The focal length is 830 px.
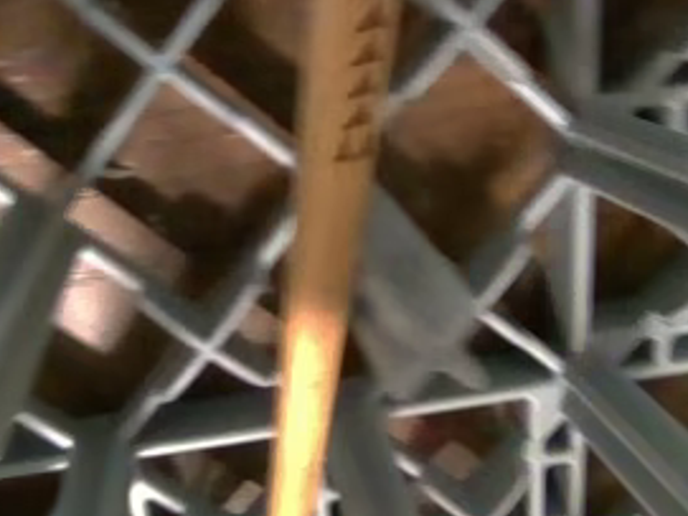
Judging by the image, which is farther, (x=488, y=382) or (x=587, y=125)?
(x=488, y=382)

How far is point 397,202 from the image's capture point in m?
0.179

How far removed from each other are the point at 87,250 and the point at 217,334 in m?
0.029

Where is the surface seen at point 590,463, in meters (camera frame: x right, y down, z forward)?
(0.057, 0.048, 0.196)

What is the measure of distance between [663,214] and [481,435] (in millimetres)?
73

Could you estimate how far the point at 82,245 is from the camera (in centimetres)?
15.3

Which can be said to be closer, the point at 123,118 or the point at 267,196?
the point at 123,118

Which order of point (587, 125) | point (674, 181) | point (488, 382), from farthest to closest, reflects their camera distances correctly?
point (488, 382) → point (587, 125) → point (674, 181)

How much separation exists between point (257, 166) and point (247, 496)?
0.075 m

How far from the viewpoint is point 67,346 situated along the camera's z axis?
0.175 meters

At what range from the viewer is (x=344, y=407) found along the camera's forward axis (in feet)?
0.575

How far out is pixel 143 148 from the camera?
0.164 metres

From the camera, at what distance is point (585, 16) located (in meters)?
0.157

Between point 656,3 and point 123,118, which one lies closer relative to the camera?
point 123,118

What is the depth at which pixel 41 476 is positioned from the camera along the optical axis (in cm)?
17.6

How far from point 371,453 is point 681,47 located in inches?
3.76

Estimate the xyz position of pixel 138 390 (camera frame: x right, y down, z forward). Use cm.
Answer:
(-4.4, 2.8, 17.0)

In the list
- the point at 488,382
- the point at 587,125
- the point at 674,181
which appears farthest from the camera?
the point at 488,382

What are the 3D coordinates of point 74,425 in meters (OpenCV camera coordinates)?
(-0.057, 0.036, 0.169)

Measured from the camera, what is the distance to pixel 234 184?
0.555ft

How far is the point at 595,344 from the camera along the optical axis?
18.1cm

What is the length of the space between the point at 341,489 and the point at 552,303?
6.1 cm

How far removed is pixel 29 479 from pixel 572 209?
0.129m
